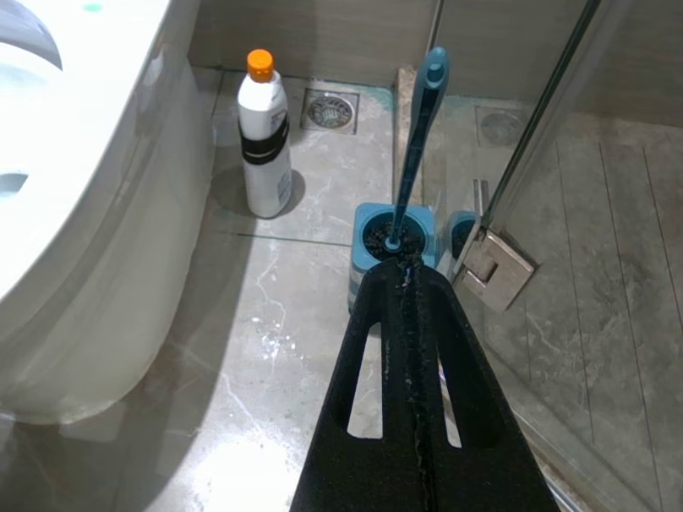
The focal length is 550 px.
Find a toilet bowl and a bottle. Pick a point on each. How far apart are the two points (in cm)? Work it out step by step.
Toilet bowl: at (11, 129), depth ≈ 59.2 cm
Bottle: at (263, 98), depth ≈ 68.9 cm
Offset in the image plane ≈ 27.1 cm
Depth offset = 68.9 - 59.2 = 9.7 cm
Total distance = sqrt(offset in the image plane^2 + depth offset^2) = sqrt(27.1^2 + 9.7^2) = 28.8 cm
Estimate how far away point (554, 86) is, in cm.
36.0
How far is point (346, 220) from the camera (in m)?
0.905
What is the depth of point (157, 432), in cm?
72.3
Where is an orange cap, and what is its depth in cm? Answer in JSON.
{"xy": [259, 60], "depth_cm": 66.9}
